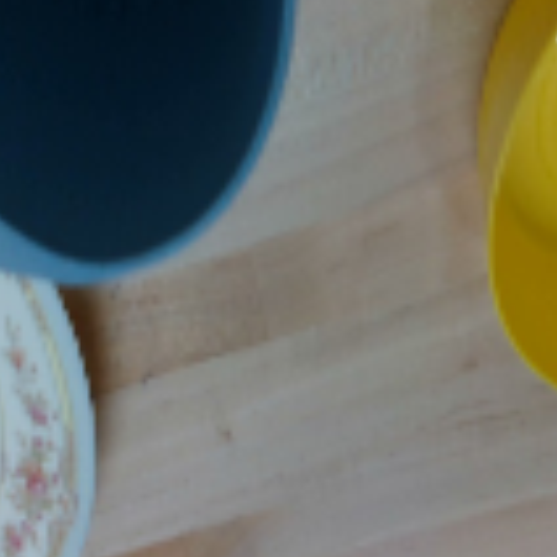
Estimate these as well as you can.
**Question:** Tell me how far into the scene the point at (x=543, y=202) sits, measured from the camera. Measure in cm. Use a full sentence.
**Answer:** The point at (x=543, y=202) sits 23.5cm from the camera.

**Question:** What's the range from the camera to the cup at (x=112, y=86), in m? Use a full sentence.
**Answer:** In this image, the depth of the cup at (x=112, y=86) is roughly 0.152m.

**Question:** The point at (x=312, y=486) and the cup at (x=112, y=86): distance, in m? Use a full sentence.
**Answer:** The direct distance between the point at (x=312, y=486) and the cup at (x=112, y=86) works out to 0.192m.

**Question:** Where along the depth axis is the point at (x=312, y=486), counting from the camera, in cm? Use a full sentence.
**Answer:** Along the camera's viewing axis, the point at (x=312, y=486) is 30.2cm out.

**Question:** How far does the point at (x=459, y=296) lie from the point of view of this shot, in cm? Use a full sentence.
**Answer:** The estimated depth of the point at (x=459, y=296) from the camera is 25.8cm.

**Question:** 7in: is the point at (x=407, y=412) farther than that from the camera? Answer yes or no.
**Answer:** Yes.

